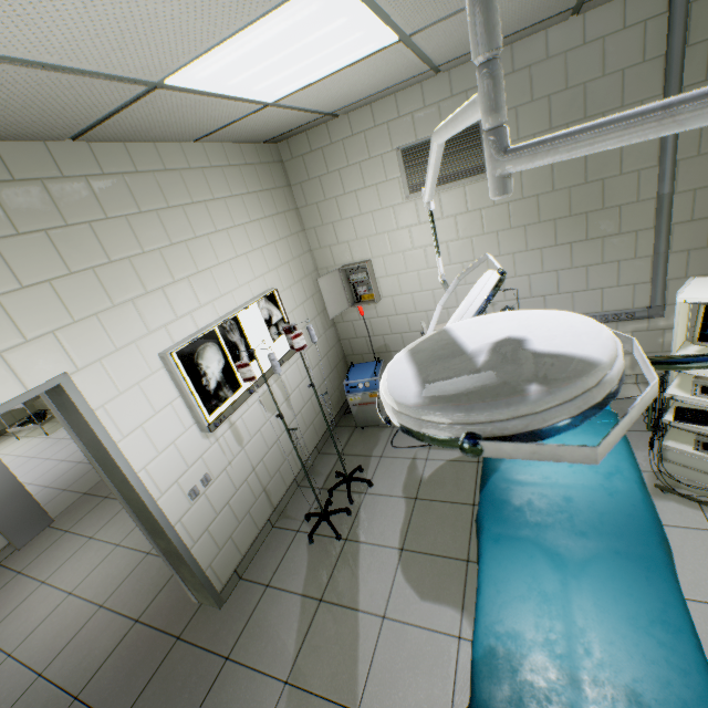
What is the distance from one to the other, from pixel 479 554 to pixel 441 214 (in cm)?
313

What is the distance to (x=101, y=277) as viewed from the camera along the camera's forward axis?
2182 mm

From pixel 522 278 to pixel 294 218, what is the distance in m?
2.61

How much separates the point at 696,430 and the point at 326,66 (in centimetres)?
325

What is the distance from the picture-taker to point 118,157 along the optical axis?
7.67 ft

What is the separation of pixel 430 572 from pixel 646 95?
13.1 ft

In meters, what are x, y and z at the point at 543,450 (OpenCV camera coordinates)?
(0.36, 0.18, 0.66)

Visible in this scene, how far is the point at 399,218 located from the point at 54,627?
16.3 feet

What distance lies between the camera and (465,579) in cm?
247

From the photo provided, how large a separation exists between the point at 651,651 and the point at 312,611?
2.06 m

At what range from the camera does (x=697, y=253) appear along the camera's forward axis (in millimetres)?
3080

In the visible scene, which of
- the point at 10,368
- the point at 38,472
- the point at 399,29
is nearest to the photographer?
the point at 10,368

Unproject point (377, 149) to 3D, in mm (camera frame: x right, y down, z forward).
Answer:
(242, -2073, 3596)

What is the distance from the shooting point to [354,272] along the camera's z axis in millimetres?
4312

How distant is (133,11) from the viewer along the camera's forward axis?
1162 millimetres

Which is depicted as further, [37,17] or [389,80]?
[389,80]

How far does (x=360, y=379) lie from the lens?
4016 millimetres

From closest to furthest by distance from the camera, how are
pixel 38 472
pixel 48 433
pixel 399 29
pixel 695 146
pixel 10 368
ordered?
pixel 10 368
pixel 399 29
pixel 695 146
pixel 38 472
pixel 48 433

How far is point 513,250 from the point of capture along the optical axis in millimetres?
3586

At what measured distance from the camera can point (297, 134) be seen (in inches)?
148

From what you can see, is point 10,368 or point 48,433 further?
point 48,433

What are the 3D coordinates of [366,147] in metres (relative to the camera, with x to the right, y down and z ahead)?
(0.13, -2.11, 3.62)

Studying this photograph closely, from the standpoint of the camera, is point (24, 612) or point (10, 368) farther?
point (24, 612)
